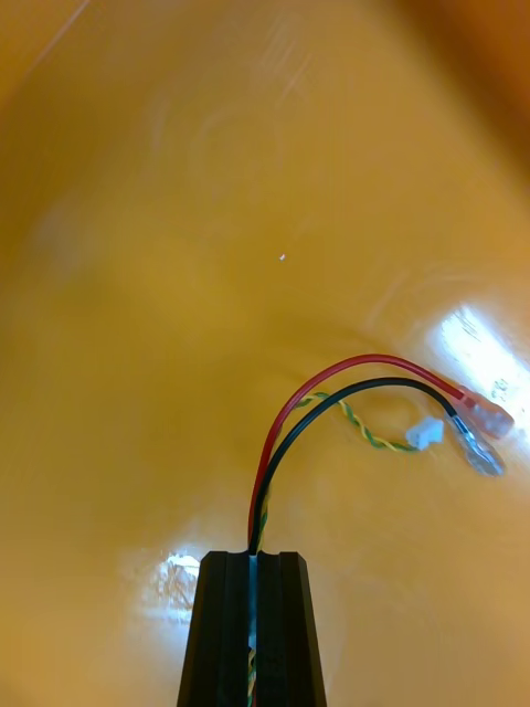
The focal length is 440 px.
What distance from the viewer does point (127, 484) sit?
0.419 ft

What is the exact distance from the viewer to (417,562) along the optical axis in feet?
0.44

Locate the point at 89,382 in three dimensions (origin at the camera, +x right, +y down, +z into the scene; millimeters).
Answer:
(-46, 8, 120)

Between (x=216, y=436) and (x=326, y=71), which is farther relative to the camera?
(x=216, y=436)

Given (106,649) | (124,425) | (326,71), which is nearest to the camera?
(326,71)

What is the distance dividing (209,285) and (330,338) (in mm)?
35

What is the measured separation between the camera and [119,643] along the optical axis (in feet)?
0.47

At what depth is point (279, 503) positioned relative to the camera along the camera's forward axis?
0.421 ft

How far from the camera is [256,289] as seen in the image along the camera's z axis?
11.3cm

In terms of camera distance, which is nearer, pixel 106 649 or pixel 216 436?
pixel 216 436

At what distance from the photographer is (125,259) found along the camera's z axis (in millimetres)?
112

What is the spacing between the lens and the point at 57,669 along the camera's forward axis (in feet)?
0.48

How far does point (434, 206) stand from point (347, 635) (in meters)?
0.13

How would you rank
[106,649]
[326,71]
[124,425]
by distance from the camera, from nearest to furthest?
[326,71] → [124,425] → [106,649]

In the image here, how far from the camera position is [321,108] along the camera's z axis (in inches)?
4.05

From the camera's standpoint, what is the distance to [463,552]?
0.433 ft

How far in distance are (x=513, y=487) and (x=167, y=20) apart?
0.15 meters

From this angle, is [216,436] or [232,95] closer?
[232,95]

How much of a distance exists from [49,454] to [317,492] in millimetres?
79

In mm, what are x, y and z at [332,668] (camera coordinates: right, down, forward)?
(26, 105, 144)

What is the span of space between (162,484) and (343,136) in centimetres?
10.5

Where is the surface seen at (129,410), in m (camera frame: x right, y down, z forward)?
(-0.035, 0.016, 0.122)

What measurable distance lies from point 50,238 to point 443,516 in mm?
135
